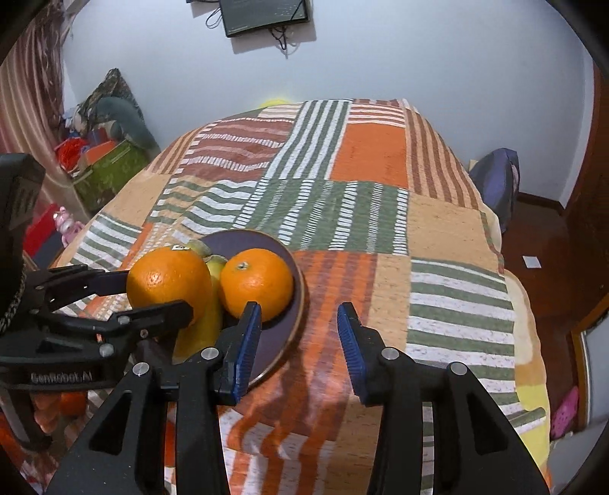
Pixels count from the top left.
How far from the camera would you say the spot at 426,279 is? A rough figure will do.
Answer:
197 millimetres
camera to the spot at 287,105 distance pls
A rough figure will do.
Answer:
469 millimetres
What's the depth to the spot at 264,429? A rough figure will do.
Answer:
122 millimetres
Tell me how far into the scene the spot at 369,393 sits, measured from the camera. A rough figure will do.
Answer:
64 millimetres
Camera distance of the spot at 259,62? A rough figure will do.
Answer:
872 millimetres
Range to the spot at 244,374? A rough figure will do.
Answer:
76 millimetres
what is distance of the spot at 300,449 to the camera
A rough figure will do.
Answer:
105 millimetres
